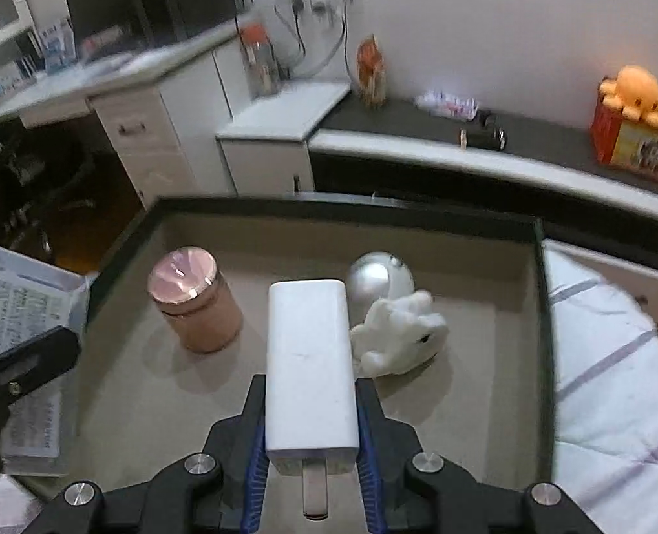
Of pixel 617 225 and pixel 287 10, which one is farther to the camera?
pixel 287 10

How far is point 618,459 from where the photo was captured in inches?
6.21

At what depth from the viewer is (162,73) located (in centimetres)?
89.0

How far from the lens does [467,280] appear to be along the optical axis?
0.854ft

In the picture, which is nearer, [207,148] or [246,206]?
[246,206]

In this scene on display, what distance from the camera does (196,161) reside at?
3.586 feet

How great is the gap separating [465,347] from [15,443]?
238 mm

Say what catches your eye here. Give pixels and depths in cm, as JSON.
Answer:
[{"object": "dark tray", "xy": [544, 314], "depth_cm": 18.2}]

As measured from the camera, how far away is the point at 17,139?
1267mm

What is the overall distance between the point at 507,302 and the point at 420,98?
3.526ft

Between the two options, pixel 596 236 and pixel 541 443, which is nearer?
pixel 541 443

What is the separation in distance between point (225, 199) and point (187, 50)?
920mm

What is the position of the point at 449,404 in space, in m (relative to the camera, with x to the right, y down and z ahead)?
(0.068, 0.075, 0.205)

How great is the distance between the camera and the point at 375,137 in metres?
1.033

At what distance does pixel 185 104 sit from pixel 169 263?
0.931 metres

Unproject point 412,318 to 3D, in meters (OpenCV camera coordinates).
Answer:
(0.041, 0.025, 0.193)

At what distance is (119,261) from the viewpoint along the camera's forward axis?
25.9 centimetres

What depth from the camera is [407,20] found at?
1.020 metres
